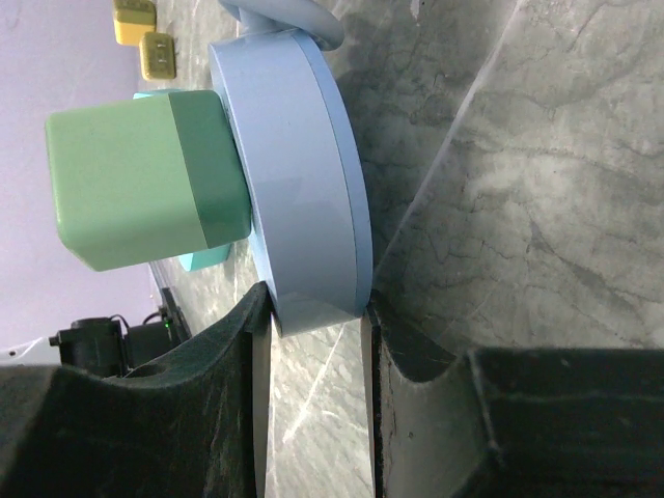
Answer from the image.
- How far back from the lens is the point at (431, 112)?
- about 0.117 metres
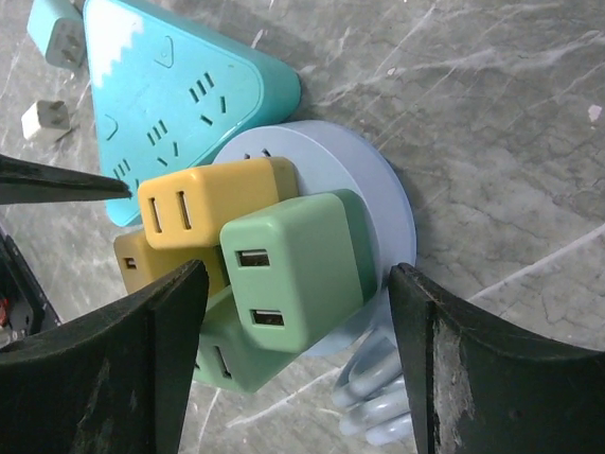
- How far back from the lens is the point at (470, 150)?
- about 0.160 metres
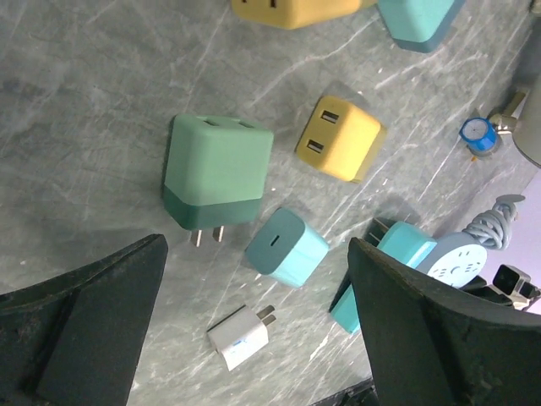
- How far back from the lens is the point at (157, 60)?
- about 0.124 metres
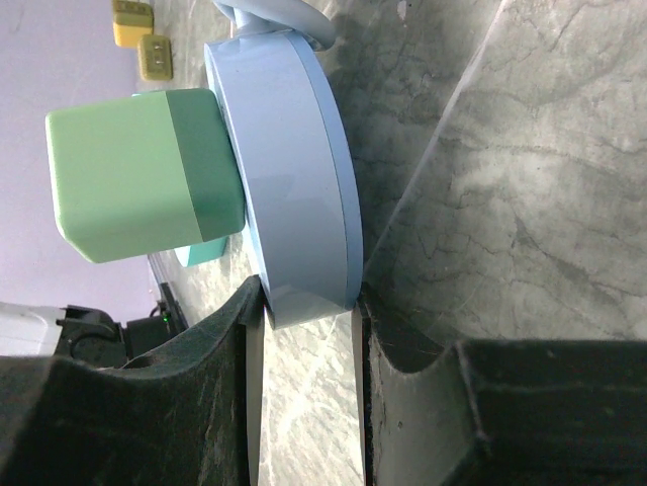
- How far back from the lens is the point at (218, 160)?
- about 0.107 metres
